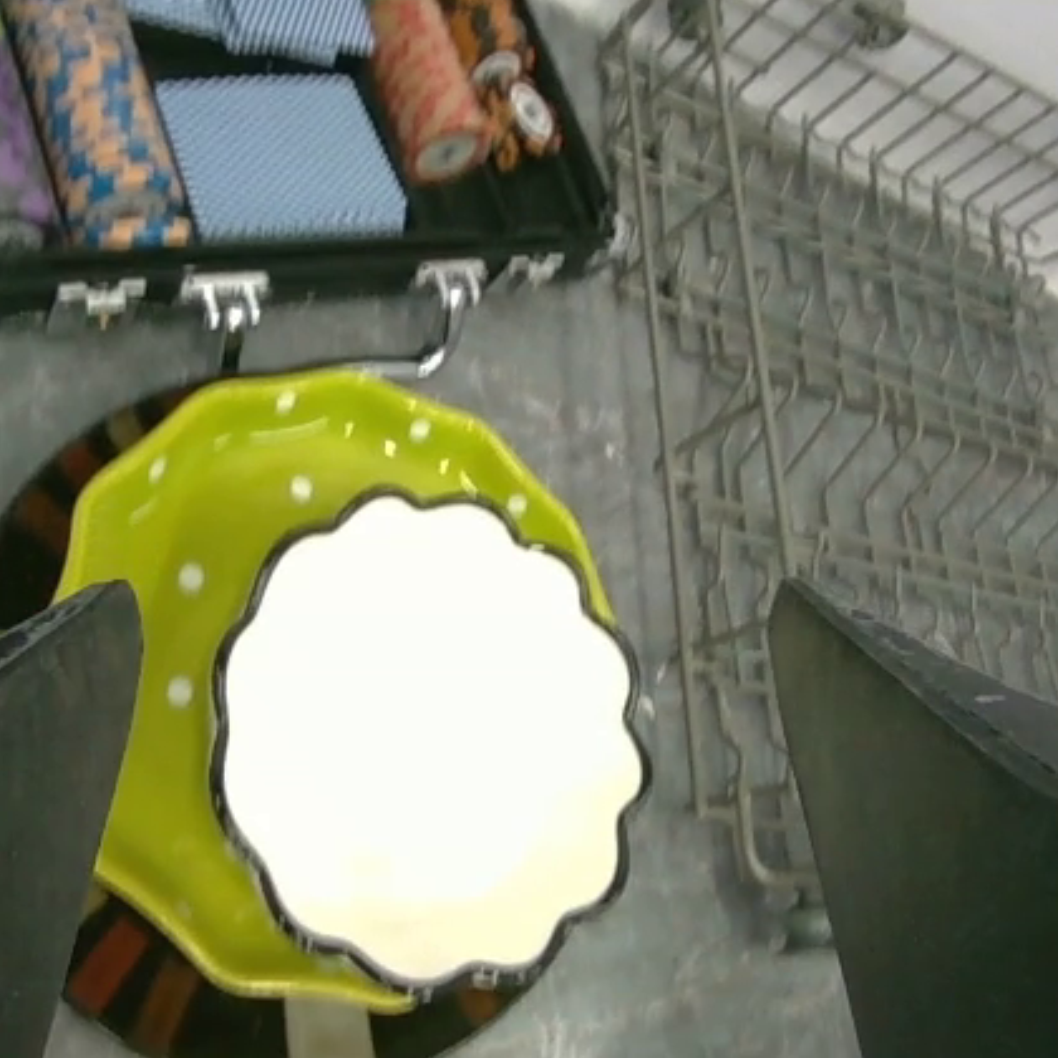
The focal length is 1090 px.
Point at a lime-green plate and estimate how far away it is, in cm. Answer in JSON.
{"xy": [275, 444], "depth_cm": 35.9}
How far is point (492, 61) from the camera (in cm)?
47.7
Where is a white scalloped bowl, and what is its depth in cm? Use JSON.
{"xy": [432, 772], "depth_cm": 32.1}
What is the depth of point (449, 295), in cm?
42.2
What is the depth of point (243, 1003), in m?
0.300
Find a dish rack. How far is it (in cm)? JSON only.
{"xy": [920, 268], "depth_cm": 67.8}
